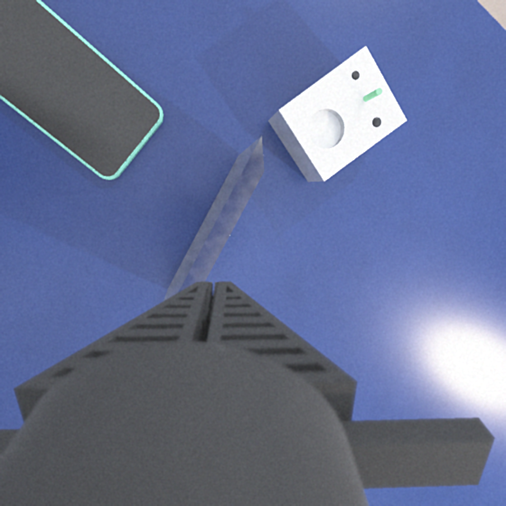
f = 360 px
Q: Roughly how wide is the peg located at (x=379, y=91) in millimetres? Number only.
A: 5
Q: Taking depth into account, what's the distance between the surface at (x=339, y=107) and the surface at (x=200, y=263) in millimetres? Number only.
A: 148
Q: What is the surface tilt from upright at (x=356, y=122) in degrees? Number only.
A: 90
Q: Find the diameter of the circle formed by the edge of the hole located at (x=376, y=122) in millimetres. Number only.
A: 8
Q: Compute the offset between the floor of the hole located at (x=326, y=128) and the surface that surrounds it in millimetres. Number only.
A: 8
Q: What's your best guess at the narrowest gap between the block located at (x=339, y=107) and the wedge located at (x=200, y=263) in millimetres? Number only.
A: 25
